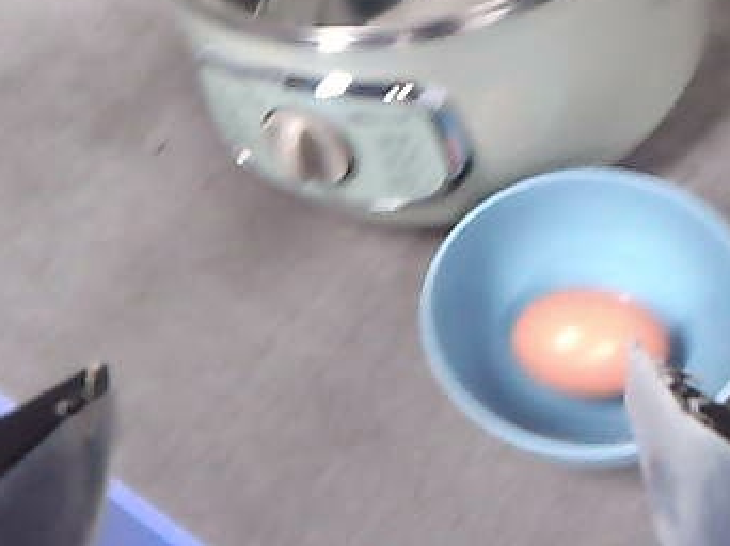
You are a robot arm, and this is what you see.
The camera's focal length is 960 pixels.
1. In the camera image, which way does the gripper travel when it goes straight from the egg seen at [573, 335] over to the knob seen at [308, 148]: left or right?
Left
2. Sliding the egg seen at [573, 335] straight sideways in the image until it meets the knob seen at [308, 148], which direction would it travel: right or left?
Left
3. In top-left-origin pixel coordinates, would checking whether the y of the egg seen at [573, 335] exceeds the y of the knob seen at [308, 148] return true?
Yes
